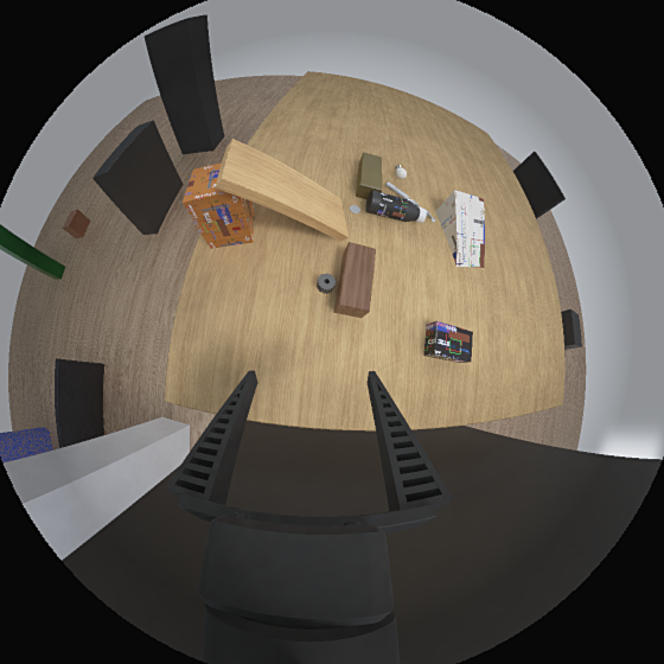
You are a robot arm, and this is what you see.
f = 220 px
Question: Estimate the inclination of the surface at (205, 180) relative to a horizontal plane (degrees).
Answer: 0

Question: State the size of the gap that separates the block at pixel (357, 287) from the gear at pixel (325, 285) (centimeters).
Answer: 0.6

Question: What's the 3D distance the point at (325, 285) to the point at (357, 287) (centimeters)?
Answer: 4.7

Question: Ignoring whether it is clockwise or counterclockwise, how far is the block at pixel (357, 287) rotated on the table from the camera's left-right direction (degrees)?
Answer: 81

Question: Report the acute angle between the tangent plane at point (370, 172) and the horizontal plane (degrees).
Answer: 0

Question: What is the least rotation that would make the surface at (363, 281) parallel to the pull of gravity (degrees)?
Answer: 90

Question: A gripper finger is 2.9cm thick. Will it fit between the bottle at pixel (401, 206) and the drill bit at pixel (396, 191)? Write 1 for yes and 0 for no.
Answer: 0

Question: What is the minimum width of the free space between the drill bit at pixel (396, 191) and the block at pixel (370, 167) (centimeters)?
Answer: 1.7

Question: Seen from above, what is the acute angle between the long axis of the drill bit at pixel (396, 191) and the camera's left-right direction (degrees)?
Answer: 38

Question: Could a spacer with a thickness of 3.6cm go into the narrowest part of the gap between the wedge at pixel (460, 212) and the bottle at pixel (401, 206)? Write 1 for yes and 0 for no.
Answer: 1

